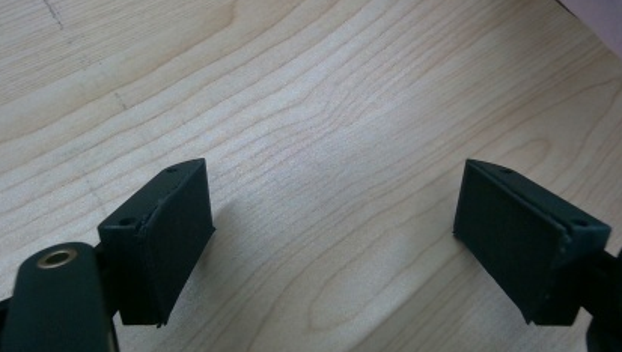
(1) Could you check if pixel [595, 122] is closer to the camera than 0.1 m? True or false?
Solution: false
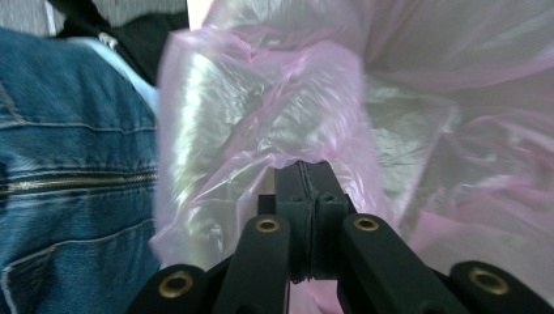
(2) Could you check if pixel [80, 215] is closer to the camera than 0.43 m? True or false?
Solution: true
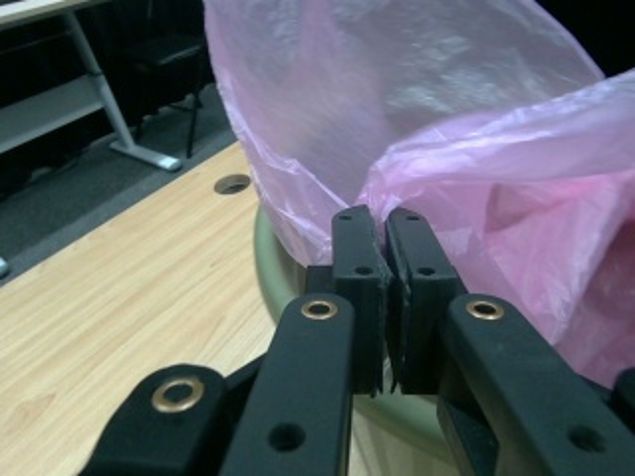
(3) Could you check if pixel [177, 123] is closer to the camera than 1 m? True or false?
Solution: false
